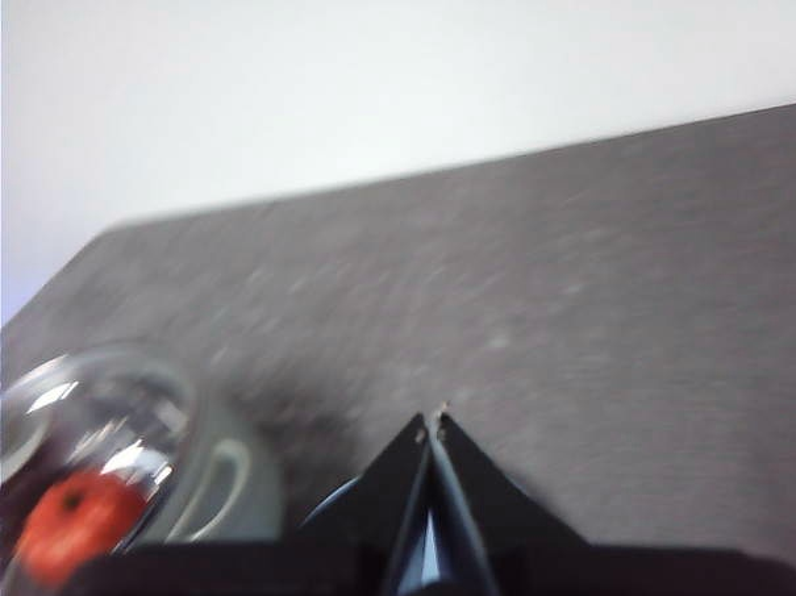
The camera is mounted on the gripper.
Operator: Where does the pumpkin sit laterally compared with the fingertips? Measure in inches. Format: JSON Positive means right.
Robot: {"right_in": -8.9}
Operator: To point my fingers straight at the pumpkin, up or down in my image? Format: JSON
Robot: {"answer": "down"}
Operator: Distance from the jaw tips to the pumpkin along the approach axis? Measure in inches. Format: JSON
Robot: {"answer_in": 7.6}
